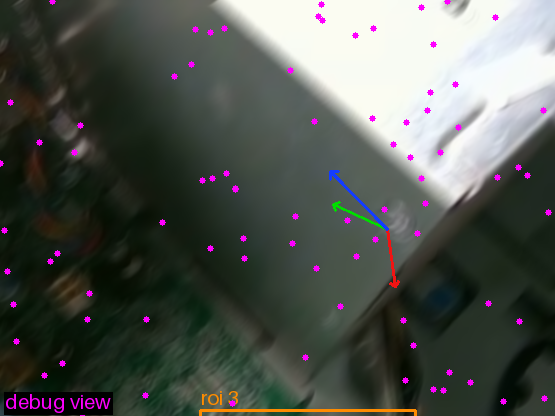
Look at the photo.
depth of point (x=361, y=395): 8.6 inches.
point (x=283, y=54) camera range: 3.6 inches.
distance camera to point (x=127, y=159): 8.4 inches.
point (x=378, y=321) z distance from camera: 8.2 inches.
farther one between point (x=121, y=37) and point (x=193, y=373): Point (x=193, y=373).
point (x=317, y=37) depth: 3.7 inches.
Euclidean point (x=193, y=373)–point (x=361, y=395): 2.4 inches.
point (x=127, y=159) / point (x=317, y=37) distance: 5.3 inches.
